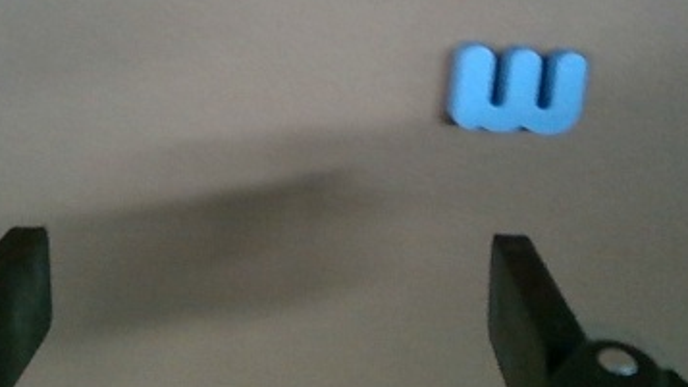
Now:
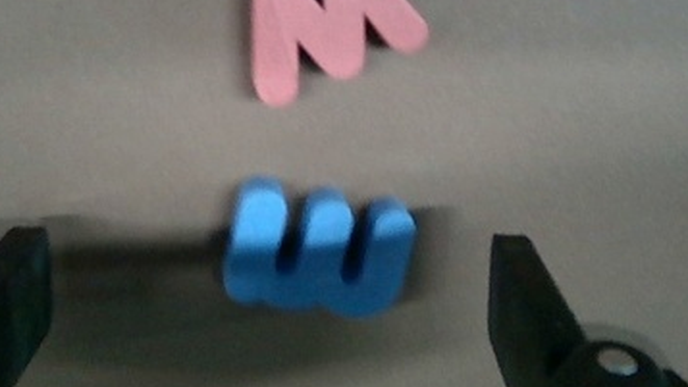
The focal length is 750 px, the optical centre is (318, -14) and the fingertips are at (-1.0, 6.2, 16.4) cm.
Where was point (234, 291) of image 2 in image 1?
[461, 121]
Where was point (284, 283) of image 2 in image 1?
[496, 114]
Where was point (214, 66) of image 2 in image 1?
out of view
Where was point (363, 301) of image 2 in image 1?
[555, 122]
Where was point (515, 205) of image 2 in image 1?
[655, 44]
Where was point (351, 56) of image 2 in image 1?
out of view
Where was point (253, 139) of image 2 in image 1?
[463, 13]
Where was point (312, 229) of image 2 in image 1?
[512, 73]
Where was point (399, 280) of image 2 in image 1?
[580, 105]
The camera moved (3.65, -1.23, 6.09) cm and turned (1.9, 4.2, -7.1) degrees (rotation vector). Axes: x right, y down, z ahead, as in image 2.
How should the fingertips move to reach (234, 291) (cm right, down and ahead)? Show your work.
Same point in image 1: (461, 121)
Lens distortion: small
Without the rotation = (461, 121) rotated by (-1.9, -4.2, 7.1) degrees = (386, 158)
Parallax in x = 386 - 234 = 152 px
Pixels from centre = 386 - 318 = 68 px
Depth = (focal length · move right - pixels from centre · move ahead) / parallax = (750 · 3.65 - 68 · 6.09) / 152 = (2737.5 - 414.12) / 152 = 2323.38 / 152 = 15.3 cm
Right of the camera = (x - centre x) · depth / focal length = (234 - 318) · 15.3 / 750 = -1.7 cm
Down from the camera = (y - centre y) · depth / focal length = (291 - (-14)) · 15.3 / 750 = 6.2 cm
From the fingertips = (right, down, depth) - fingertips = (-1.7, 6.2, 15.3) - (-1.0, 6.2, 16.4) = (-0.7, 0.0, -1.1) cm
Between the fingers? yes
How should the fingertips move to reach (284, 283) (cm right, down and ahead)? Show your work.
Same point in image 1: (496, 114)
Lens distortion: small
Without the rotation = (496, 114) rotated by (-1.9, -4.2, 7.1) degrees = (421, 155)
Parallax in x = 421 - 284 = 137 px
Pixels from centre = 421 - 318 = 103 px
Depth = (focal length · move right - pixels from centre · move ahead) / parallax = (750 · 3.65 - 103 · 6.09) / 137 = (2737.5 - 627.27) / 137 = 2110.23 / 137 = 15.4 cm
Right of the camera = (x - centre x) · depth / focal length = (284 - 318) · 15.4 / 750 = -0.7 cm
Down from the camera = (y - centre y) · depth / focal length = (283 - (-14)) · 15.4 / 750 = 6.1 cm
From the fingertips = (right, down, depth) - fingertips = (-0.7, 6.1, 15.4) - (-1.0, 6.2, 16.4) = (0.3, -0.1, -1.0) cm
Between the fingers? yes
